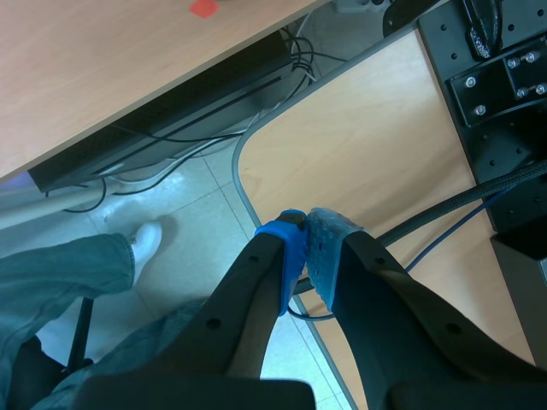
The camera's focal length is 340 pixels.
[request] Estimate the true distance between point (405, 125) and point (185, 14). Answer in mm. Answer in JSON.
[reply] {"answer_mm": 260}
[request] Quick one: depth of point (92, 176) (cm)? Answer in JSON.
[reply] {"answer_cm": 66.0}
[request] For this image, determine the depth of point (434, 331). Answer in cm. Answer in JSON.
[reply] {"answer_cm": 6.5}
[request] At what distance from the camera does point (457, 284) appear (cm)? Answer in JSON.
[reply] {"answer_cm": 39.7}
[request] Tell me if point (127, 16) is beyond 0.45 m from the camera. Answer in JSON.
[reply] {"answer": false}
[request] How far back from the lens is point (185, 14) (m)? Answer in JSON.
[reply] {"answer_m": 0.347}
